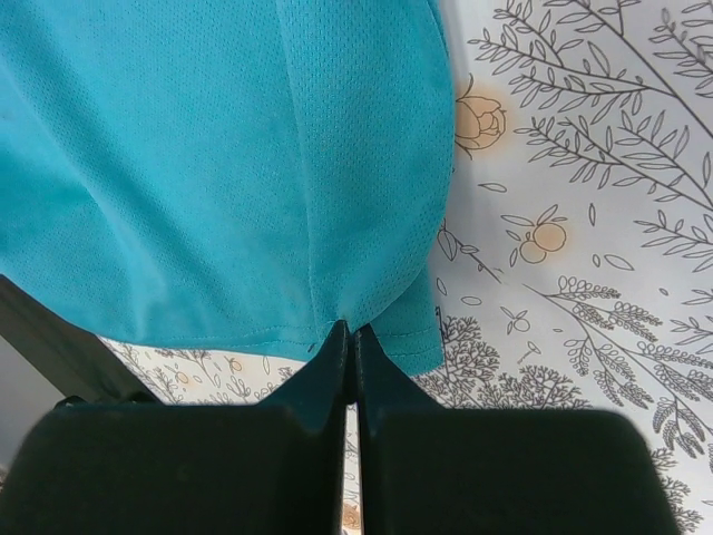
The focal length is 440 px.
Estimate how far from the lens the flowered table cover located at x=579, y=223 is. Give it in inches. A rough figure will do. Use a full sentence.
The camera sees the flowered table cover located at x=579, y=223 at a depth of 5 in.
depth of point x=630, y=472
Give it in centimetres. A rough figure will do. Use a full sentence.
Measured from the camera, point x=630, y=472 is 3 cm away.
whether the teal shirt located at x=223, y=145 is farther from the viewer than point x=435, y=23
Yes
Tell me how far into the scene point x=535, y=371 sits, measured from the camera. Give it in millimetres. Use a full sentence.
Point x=535, y=371 lies at roughly 168 mm from the camera.
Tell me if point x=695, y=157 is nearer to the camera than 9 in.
Yes
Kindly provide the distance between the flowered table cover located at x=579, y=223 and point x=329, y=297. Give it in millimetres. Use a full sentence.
distance from the flowered table cover located at x=579, y=223 to point x=329, y=297 is roughly 85 mm
